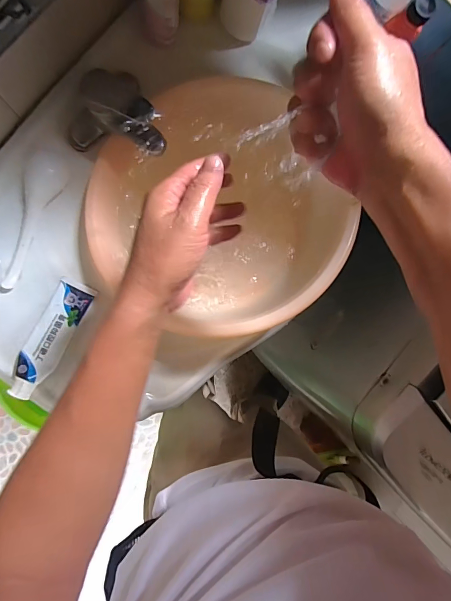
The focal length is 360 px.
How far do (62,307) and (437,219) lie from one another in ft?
1.552

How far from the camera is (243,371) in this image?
4.414ft

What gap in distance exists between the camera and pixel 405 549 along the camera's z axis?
31.2 cm

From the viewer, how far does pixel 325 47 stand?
225 millimetres

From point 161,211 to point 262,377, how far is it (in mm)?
1080

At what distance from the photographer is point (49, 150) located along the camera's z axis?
50.7cm

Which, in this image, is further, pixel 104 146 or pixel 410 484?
pixel 104 146

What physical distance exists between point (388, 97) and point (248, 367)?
1151 millimetres

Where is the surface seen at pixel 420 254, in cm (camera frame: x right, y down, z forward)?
(12.6, -3.0, 23.1)

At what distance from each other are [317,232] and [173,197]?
34.6 cm

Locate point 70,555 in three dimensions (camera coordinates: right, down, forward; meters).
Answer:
(-0.107, 0.177, 0.248)

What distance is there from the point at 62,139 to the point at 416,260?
493 millimetres

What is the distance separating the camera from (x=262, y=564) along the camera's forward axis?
10.57 inches

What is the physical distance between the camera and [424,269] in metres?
0.230

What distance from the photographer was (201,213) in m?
0.259

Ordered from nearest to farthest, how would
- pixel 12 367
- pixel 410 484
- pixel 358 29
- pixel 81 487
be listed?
pixel 358 29 < pixel 81 487 < pixel 410 484 < pixel 12 367

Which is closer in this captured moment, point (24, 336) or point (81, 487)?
point (81, 487)

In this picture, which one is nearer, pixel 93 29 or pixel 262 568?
pixel 262 568

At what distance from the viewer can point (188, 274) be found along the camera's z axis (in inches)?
10.39

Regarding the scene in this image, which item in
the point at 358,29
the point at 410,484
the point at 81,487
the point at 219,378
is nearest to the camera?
the point at 358,29

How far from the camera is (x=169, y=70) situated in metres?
0.551

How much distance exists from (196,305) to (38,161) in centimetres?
30.6

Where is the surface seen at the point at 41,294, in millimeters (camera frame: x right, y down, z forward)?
(-267, -9, 520)
